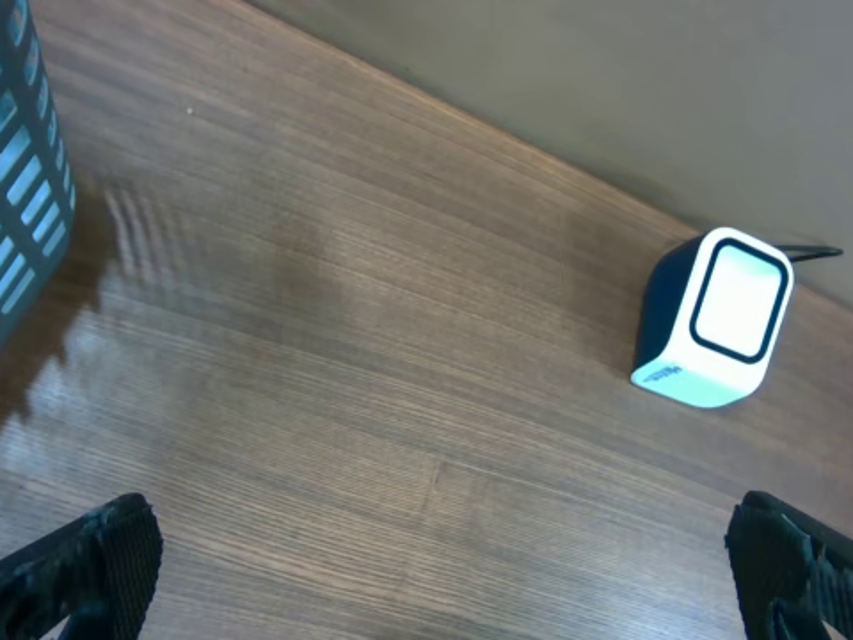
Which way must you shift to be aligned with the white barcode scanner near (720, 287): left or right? right
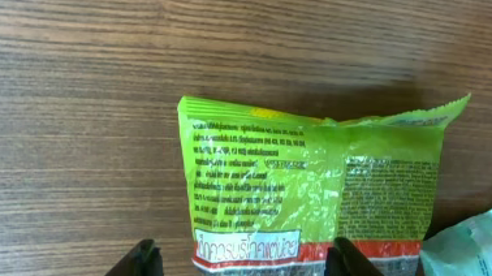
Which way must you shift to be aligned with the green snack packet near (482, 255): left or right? right
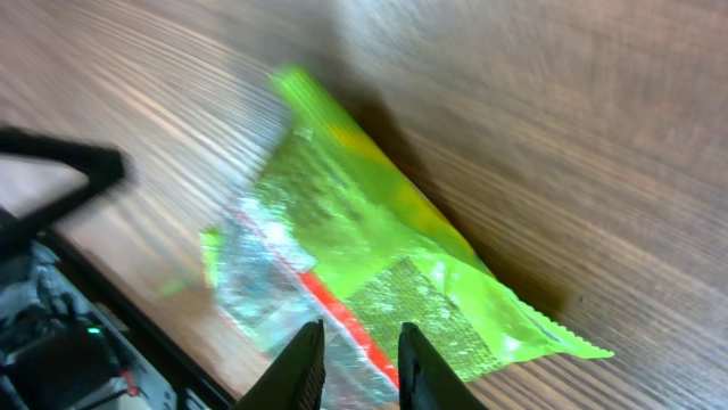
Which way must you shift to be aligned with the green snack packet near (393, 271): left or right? right
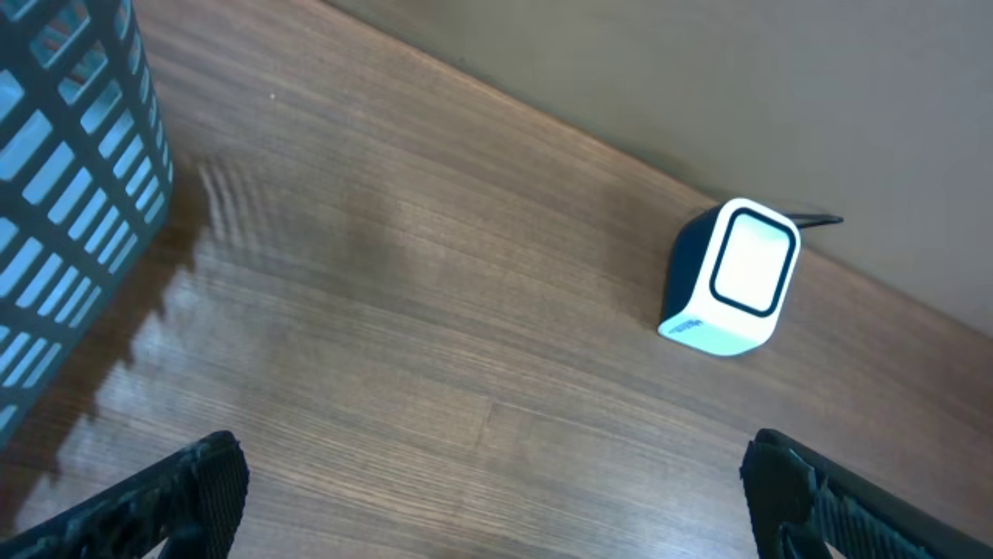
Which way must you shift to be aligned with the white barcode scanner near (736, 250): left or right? right
